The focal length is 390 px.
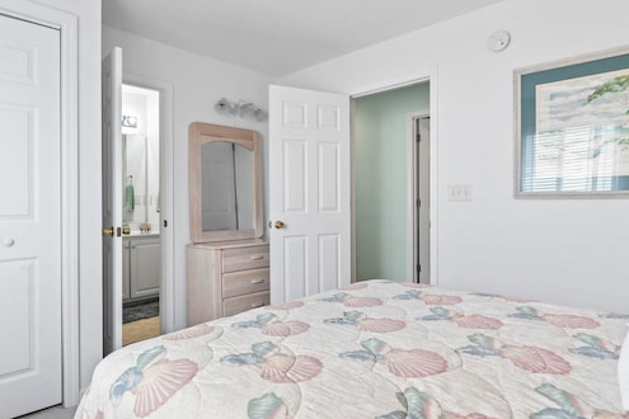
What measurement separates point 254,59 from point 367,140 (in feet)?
5.44

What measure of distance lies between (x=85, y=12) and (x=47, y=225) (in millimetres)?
1200

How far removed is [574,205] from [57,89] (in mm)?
3021

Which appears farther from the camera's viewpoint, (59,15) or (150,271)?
(150,271)

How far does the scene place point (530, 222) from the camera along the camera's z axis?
8.53ft

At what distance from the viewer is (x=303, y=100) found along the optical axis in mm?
3402

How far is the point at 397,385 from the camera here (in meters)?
0.95

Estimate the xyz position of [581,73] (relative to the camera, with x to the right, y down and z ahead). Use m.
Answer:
(1.57, -0.81, 2.41)

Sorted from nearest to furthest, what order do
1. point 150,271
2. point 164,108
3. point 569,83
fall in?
point 569,83 → point 164,108 → point 150,271

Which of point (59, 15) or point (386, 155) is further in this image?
point (386, 155)

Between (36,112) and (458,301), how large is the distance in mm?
2282

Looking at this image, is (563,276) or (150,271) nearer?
(563,276)

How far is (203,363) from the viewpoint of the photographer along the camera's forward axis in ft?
3.41

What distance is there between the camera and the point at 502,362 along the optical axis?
1087 millimetres

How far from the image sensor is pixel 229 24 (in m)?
2.93

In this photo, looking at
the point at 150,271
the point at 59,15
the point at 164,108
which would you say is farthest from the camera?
the point at 150,271

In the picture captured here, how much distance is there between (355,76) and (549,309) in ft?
8.38

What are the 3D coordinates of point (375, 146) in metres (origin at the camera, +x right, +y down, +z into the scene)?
(0.71, -0.74, 4.68)

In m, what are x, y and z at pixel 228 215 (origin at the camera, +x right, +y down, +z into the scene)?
(-0.83, 0.05, 3.70)

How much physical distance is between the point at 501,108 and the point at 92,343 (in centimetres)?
293

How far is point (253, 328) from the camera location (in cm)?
136

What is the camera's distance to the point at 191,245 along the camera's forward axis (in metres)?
3.38

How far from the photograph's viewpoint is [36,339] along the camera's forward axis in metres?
1.98
